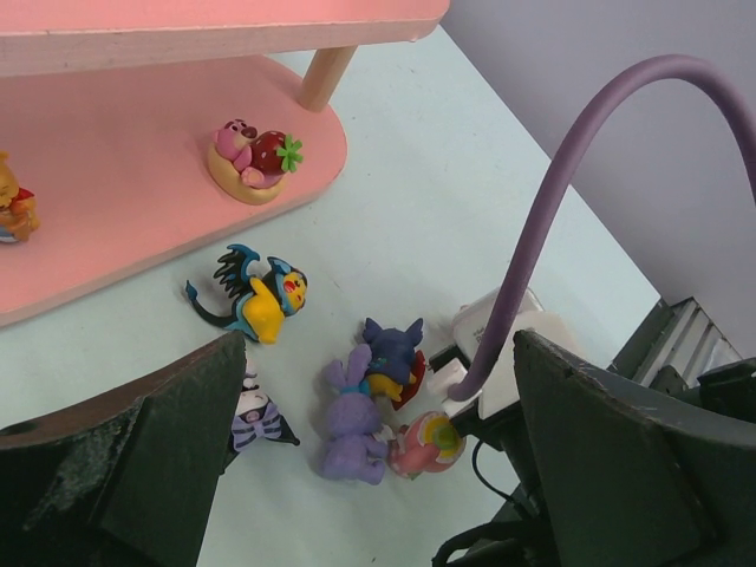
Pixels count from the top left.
Aligning the TCP with the dark blue toy at (392, 345) requires a shift to the right.
Between the orange-yellow toy at (14, 207) and the purple rabbit at (351, 416), the end-of-arm tool is nearest to the purple rabbit.
To line the gripper up with the black-eared striped toy at (254, 408), it needs to move 7.3 centimetres to the left.
Along the gripper's pointing direction, the pink strawberry toy at (251, 160) lies ahead of the fingertips by 19.6 centimetres.
The distance from the fingertips to the yellow-blue toy at (262, 297) is 17.9 centimetres.
The axial distance from the jaws to the black-eared striped toy at (254, 408) is 3.7 centimetres.
